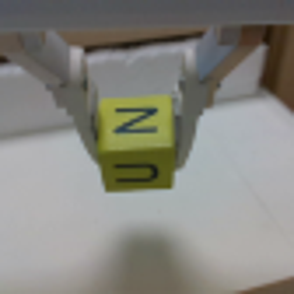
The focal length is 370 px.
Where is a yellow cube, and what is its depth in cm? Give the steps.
Location: (138, 138)
Edge pixels: (99, 143), (173, 143)
Size in pixels = 173 - 99 = 74 px
Real size ~ 3.5 cm
Depth = focal length * real size / size in pixels = 370 * 3.5 / 74 = 17.5 cm
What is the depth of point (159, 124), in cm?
17.8
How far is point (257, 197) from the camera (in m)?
0.259
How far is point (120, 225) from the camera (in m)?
0.240
